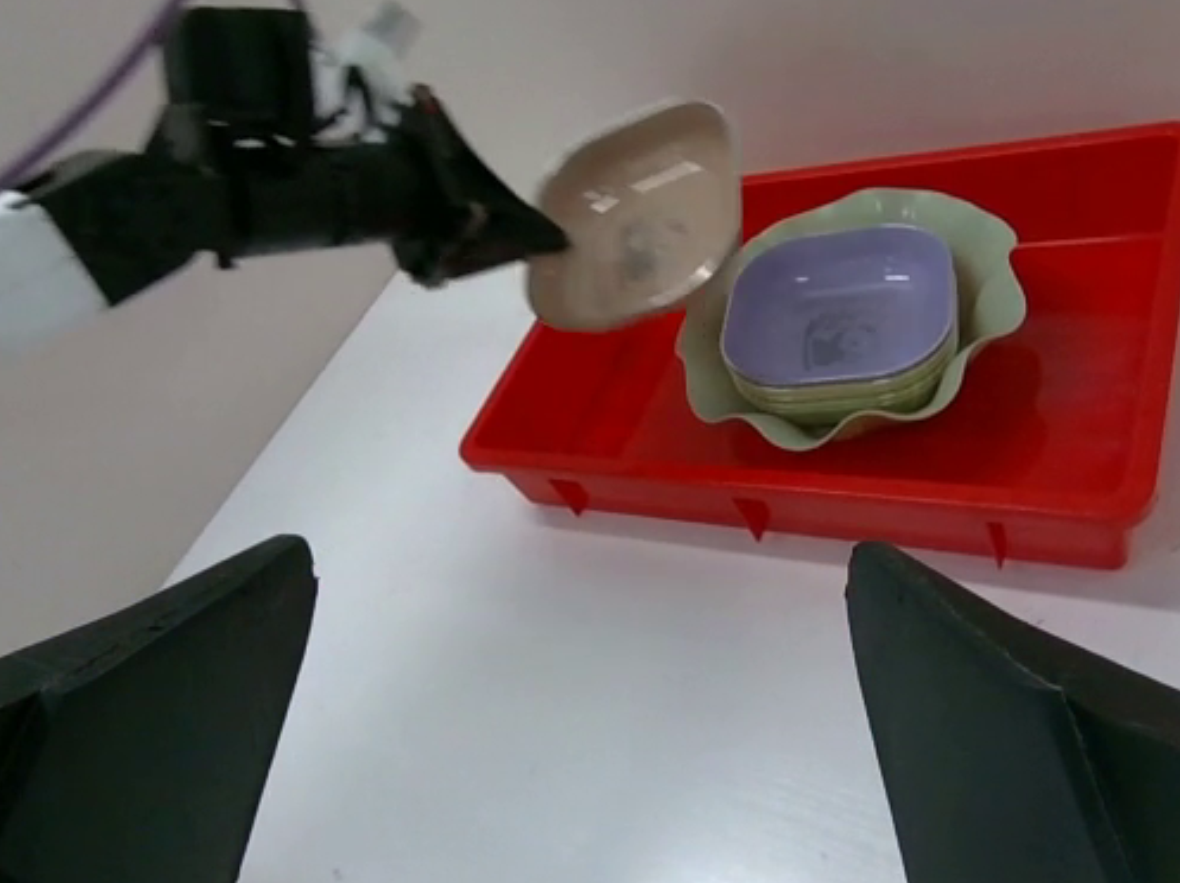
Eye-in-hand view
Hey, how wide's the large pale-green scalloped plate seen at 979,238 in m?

0.212

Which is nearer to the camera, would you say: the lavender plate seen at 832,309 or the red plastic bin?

red plastic bin

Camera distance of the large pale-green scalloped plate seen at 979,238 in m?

0.585

